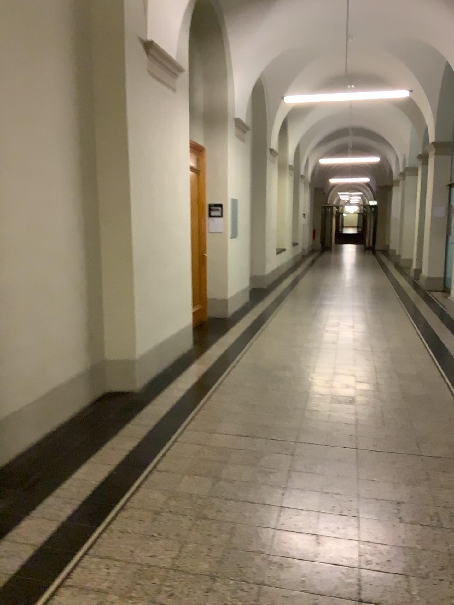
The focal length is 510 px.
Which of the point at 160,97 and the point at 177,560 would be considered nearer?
the point at 177,560

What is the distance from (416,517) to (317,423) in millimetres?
1221

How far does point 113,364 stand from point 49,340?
923mm

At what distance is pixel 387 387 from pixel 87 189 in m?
3.06

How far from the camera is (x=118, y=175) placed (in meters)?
4.19

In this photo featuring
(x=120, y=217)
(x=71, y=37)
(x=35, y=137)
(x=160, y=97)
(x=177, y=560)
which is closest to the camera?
(x=177, y=560)

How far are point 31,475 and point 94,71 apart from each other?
3.03 m

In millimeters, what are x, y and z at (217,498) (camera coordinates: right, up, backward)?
(-46, -1103, -2748)

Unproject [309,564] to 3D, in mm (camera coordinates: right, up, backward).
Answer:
(369, -1188, -2232)

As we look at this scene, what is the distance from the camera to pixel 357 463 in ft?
10.3

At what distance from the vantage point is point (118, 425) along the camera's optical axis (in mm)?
3736

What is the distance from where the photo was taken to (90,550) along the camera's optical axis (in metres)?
2.31

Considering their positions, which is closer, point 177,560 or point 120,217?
point 177,560

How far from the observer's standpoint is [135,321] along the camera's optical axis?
4.48 m

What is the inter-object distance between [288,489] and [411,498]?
661mm

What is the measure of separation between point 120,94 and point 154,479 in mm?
2959

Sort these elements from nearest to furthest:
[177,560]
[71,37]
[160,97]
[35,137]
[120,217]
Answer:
[177,560], [35,137], [71,37], [120,217], [160,97]

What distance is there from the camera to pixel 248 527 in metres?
2.50

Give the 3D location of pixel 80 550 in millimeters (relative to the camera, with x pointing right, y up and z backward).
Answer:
(-666, -1166, -2314)

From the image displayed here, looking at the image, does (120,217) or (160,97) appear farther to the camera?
(160,97)

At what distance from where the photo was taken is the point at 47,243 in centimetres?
351

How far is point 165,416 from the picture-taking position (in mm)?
3895

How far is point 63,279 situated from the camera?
376cm
